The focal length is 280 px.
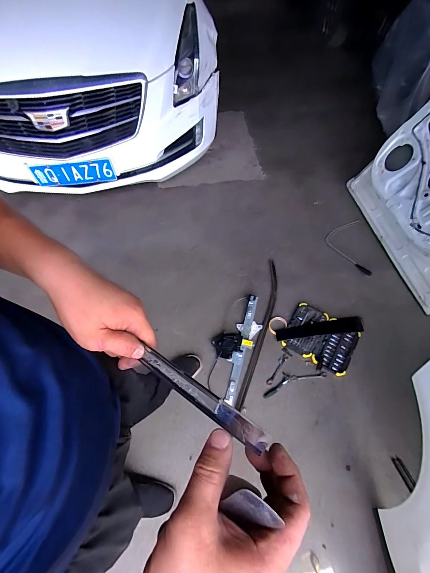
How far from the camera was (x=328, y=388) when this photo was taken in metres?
1.243

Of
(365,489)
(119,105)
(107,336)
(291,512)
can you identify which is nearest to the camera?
(291,512)

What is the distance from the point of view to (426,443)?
0.732 m

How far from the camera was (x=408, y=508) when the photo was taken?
30.54 inches

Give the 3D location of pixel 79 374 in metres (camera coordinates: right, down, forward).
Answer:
(-0.143, 0.092, 0.296)

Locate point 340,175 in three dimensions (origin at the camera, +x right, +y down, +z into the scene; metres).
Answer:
(0.844, -0.748, 1.897)

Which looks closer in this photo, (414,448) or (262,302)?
(414,448)

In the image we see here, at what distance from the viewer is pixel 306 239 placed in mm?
1683

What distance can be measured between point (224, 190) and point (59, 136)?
0.997 metres

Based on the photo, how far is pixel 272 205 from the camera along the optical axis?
5.936 feet

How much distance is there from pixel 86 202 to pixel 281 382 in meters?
1.542

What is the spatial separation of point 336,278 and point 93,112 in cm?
151.1

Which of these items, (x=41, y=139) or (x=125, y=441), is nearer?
(x=125, y=441)

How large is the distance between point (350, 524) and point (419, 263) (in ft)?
3.882

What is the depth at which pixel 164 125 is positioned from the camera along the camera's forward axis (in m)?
1.525

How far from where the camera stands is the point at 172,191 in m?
1.926

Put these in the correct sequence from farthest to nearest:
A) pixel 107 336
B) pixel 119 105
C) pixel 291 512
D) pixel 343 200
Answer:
1. pixel 343 200
2. pixel 119 105
3. pixel 107 336
4. pixel 291 512

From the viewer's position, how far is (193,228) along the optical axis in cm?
178.2

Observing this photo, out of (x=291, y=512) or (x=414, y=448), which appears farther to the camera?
(x=414, y=448)

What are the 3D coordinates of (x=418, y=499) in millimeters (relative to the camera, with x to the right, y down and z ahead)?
(538, 563, 746)

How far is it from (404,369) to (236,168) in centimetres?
159.9

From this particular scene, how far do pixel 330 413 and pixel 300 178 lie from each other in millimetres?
1469

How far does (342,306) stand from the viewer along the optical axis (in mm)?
1432
